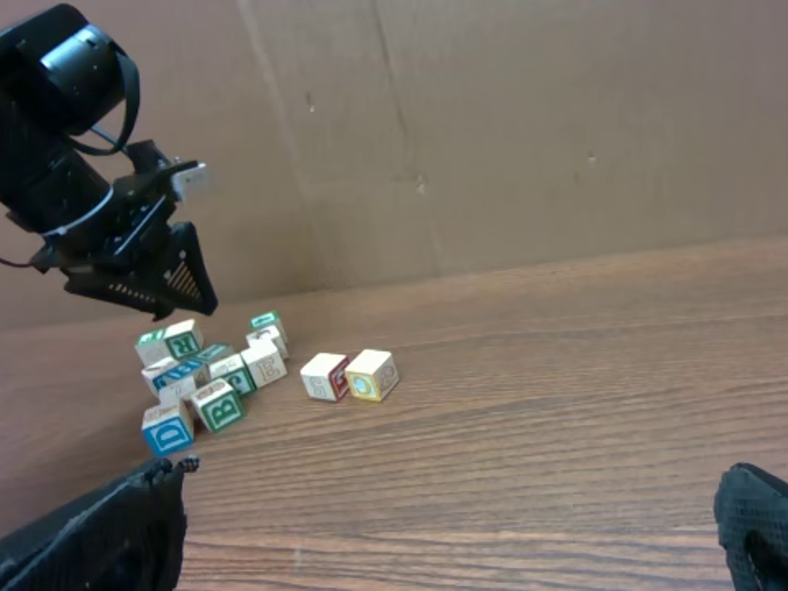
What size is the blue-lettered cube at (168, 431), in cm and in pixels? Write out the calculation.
Real span ≈ 4.1 cm
Endpoints: (160, 404), (175, 451)
Apparent span = √((175 − 160)² + (451 − 404)²) = 49 px
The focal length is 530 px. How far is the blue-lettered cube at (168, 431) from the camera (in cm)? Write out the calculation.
Distance from the camera = focal length × real span ÷ apparent span = 530 × 4.1 ÷ 49 = 44.3 cm
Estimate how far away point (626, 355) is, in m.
0.430
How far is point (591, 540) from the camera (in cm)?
28.6
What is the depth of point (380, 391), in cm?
44.1
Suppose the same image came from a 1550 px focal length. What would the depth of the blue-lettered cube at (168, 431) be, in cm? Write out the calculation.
Distance from the camera = focal length × real span ÷ apparent span = 1550 × 4.1 ÷ 49 = 129.7 cm
